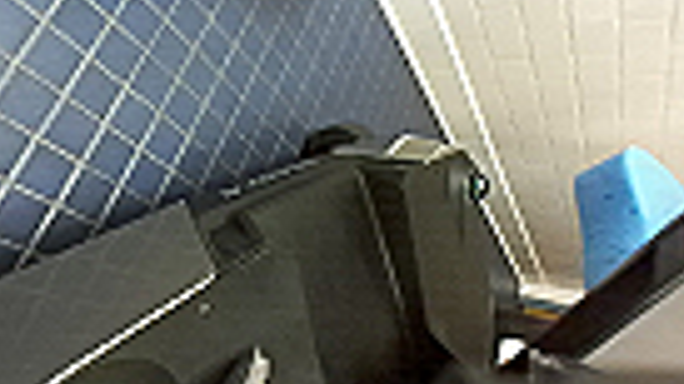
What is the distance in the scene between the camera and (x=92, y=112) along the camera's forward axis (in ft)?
1.418

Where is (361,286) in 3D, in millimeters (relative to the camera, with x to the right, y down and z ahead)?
(21, 103, 488)

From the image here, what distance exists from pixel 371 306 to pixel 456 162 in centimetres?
23.0

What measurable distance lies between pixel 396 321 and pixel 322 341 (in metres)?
0.131

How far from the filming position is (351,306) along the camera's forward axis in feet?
1.540

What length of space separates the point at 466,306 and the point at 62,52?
54.2 centimetres

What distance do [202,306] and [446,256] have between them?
36.1 centimetres

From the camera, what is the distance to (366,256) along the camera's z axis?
0.502 metres

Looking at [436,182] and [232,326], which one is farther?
[436,182]

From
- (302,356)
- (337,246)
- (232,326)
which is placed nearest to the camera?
(232,326)

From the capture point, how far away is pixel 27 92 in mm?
390

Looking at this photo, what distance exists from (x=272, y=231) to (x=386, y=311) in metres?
0.188

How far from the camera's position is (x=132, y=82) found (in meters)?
0.463

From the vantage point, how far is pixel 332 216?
469 mm

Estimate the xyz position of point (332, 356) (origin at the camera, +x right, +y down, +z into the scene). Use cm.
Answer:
(-1.0, 16.1, 43.6)

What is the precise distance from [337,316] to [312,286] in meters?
0.048

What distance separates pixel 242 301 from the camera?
0.300 meters

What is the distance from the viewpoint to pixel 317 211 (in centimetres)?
45.4

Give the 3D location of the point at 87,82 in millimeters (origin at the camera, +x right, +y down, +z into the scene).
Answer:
(-253, -109, 428)

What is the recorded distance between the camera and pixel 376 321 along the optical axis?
49.7 centimetres

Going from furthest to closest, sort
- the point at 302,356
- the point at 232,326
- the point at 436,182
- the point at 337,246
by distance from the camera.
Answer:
the point at 436,182
the point at 337,246
the point at 302,356
the point at 232,326

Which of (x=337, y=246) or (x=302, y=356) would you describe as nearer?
(x=302, y=356)
